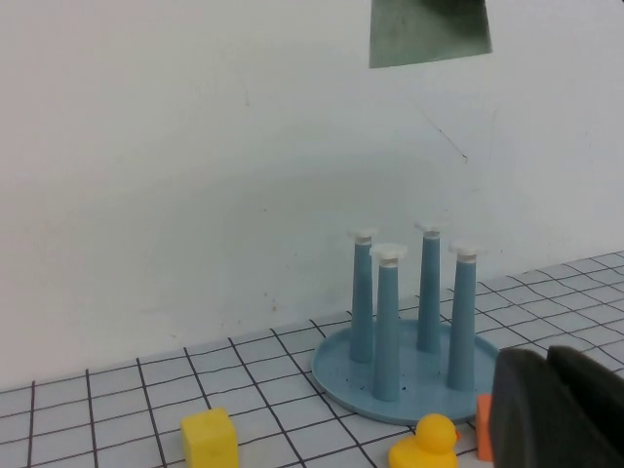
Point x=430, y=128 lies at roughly 68.2 cm from the camera.
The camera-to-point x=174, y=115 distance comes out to 55.8 cm.
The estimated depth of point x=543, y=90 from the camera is 73.6 cm.
